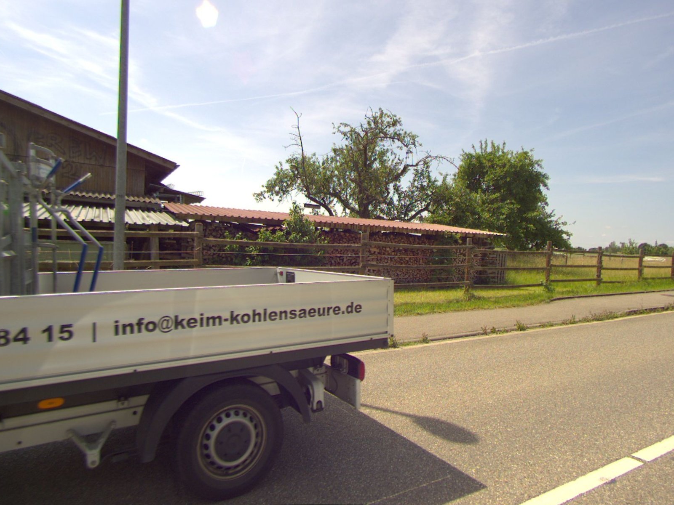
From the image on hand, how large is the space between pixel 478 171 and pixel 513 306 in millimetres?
20600

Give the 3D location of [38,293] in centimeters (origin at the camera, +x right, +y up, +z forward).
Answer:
(-157, -21, 213)

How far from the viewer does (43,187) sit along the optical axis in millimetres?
2589

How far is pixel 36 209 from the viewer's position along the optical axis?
90.9 inches

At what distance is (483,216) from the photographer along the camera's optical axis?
80.9ft

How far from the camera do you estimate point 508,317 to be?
366 inches

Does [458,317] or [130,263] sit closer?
[130,263]

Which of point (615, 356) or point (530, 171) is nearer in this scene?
point (615, 356)

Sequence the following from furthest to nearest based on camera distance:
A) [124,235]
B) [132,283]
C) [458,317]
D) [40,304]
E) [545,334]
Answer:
[545,334], [458,317], [124,235], [132,283], [40,304]

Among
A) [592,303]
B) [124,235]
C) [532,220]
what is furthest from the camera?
[532,220]

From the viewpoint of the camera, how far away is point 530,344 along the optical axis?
7.06m

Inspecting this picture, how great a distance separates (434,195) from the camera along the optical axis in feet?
76.2

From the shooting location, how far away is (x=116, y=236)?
247cm

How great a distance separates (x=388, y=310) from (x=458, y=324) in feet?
2.54

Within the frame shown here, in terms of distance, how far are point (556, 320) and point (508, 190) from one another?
19.3 meters

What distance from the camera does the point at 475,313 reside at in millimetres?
9725

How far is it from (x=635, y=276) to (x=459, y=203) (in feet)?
26.6

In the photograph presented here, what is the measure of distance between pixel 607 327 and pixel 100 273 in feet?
32.3

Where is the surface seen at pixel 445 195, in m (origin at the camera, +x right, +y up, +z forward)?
(5.91, 3.03, 22.93)

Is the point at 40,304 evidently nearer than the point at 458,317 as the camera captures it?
Yes

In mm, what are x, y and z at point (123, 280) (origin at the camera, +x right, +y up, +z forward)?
(-1252, -159, 2380)

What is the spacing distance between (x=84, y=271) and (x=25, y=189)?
0.54 metres

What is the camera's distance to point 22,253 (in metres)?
2.19
